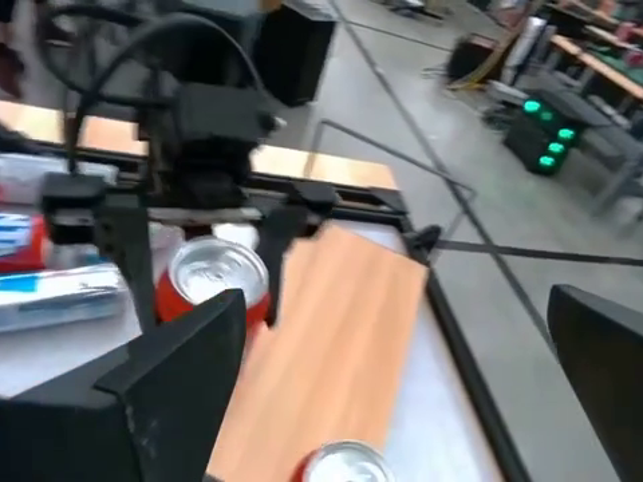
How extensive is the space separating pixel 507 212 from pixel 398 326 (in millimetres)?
2443

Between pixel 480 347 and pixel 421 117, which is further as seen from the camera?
pixel 421 117

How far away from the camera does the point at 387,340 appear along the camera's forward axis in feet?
1.557

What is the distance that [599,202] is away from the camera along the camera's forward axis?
2.988 metres

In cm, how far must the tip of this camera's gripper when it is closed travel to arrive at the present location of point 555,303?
4.0

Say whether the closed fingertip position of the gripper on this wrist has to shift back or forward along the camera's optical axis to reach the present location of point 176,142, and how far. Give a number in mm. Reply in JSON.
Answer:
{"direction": "forward", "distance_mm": 145}

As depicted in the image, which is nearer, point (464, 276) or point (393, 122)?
point (464, 276)

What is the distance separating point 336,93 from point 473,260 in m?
1.791

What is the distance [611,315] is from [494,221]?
2.648 meters

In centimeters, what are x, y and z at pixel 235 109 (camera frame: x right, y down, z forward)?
(-5.0, -7.7, 25.7)

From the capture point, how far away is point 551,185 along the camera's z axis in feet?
10.441

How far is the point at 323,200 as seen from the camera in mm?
312

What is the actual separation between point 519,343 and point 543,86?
2305 millimetres

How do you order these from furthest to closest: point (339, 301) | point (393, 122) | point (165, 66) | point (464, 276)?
point (393, 122) → point (464, 276) → point (339, 301) → point (165, 66)

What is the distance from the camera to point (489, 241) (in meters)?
2.361

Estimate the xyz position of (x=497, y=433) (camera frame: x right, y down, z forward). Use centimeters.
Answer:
(19.5, 21.2, 46.4)

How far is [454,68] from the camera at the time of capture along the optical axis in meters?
4.144

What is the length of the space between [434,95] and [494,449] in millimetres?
3902

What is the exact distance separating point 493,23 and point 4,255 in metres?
5.483

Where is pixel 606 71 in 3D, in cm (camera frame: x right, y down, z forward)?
(197.7, -117.7, 285.4)

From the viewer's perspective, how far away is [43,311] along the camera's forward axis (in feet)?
1.343

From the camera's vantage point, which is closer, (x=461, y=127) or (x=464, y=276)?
(x=464, y=276)

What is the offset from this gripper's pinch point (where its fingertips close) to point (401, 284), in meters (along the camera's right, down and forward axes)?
(0.083, 0.037, 0.437)

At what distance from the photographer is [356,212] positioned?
2.281 ft

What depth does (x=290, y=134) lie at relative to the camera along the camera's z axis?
2.644m

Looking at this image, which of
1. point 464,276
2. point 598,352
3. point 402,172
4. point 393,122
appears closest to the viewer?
point 598,352

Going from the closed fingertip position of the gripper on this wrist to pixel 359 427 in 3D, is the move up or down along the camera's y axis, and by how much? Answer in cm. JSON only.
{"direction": "down", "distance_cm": 15.2}
